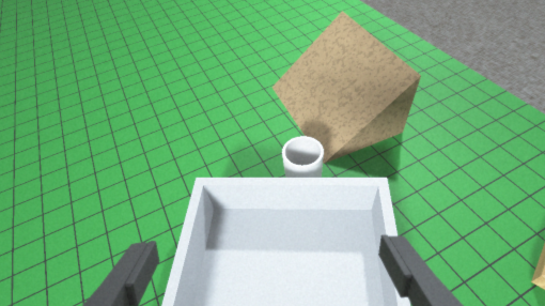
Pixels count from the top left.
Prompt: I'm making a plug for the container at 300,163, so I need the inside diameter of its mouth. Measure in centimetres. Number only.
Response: 3

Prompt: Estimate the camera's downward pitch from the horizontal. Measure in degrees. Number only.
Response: 49

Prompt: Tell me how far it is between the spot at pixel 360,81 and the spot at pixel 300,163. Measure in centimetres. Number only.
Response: 10

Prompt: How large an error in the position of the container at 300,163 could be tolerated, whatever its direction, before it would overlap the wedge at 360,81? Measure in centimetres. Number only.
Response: 1

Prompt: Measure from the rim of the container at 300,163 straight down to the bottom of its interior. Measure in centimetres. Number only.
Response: 3

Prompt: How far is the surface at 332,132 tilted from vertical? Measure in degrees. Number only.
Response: 53

